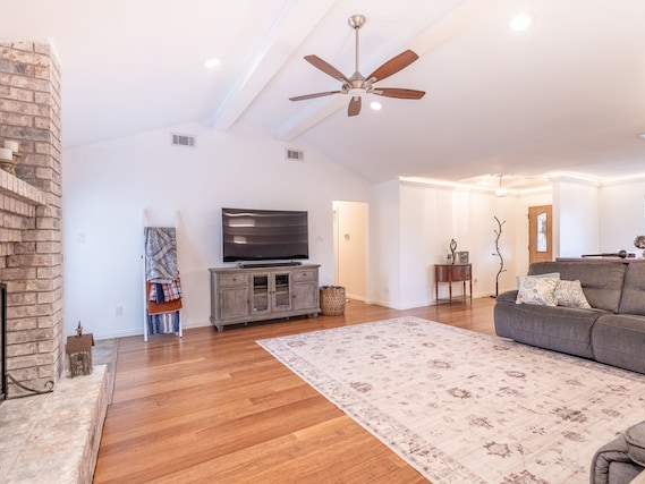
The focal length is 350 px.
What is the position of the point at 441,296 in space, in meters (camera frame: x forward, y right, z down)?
(6.81, 2.29, 1.05)

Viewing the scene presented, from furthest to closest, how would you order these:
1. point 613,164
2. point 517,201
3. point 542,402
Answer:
point 517,201
point 613,164
point 542,402

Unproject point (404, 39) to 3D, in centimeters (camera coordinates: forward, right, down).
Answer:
(284, 66, -163)

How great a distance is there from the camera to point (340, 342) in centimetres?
417

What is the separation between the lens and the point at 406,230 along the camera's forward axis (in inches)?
246

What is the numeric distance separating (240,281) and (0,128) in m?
3.20

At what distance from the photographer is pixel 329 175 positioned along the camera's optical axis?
20.4 feet

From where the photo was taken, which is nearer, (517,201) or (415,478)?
(415,478)

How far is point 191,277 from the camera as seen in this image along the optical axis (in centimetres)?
505

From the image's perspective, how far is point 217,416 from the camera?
2.49 m

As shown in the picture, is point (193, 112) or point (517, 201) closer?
point (193, 112)

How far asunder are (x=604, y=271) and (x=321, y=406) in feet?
11.1

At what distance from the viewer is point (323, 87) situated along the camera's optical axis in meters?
3.89

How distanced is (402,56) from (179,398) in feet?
9.97

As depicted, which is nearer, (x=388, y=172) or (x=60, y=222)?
(x=60, y=222)

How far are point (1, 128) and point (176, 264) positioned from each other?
270 cm

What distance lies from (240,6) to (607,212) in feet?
24.6

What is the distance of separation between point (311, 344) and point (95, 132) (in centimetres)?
348

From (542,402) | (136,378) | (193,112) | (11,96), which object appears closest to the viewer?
(11,96)

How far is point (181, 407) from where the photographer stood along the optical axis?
8.67 ft

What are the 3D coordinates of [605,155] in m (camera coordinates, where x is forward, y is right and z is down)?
(5.01, 4.03, -1.23)

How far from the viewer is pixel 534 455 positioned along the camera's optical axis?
1974 mm

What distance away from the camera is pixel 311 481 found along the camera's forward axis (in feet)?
5.93
